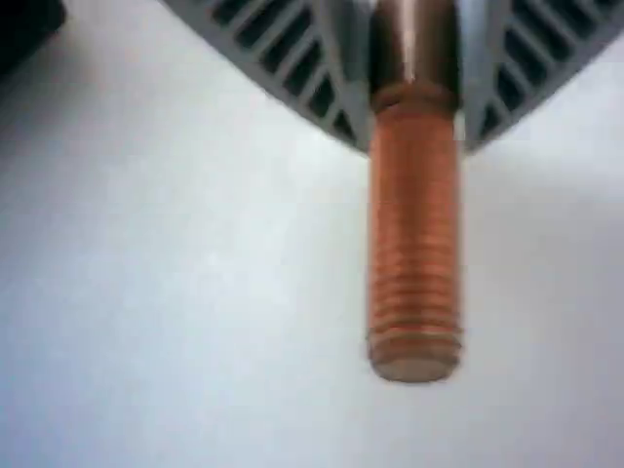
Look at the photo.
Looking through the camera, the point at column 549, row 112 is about 0.15 m away.
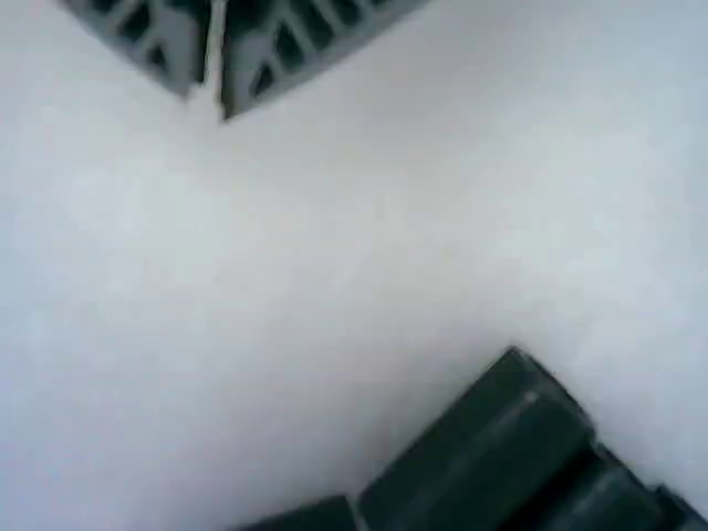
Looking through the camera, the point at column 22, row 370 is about 0.18 m away.
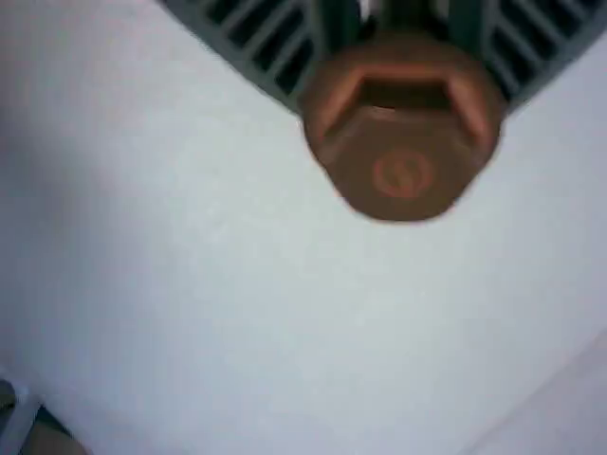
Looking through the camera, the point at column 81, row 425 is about 0.30 m away.
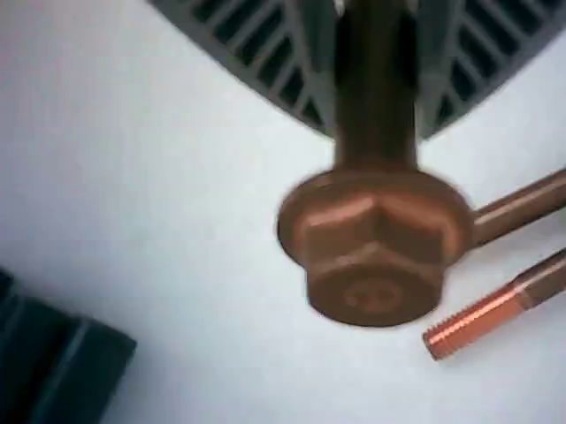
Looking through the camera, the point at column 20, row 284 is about 0.28 m away.
